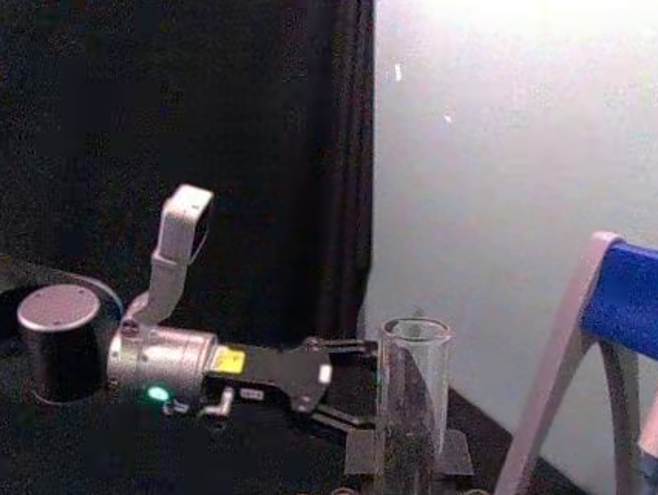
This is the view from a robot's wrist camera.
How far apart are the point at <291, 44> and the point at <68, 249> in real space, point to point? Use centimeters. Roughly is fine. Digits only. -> 50
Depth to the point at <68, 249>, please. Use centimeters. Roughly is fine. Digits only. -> 97
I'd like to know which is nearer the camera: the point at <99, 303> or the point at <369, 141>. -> point at <99, 303>
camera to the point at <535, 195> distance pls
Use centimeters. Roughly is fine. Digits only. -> 68
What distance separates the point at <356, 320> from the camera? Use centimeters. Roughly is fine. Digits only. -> 116
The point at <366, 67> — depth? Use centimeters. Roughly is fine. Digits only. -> 110
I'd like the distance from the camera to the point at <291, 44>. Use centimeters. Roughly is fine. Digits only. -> 106
